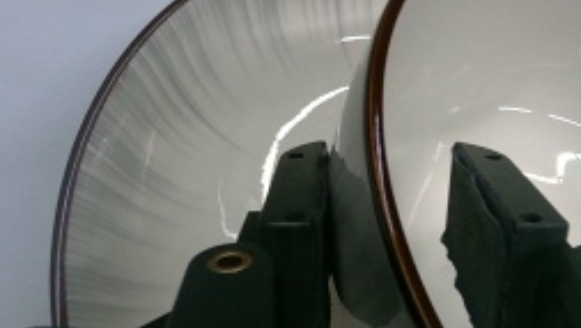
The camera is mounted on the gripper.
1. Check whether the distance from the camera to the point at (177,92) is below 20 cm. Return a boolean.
true
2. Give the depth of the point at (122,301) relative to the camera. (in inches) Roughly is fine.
about 4 in
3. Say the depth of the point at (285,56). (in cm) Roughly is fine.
about 14 cm
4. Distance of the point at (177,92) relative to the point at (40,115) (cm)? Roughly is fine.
about 4 cm
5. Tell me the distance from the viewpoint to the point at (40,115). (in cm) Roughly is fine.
about 14 cm
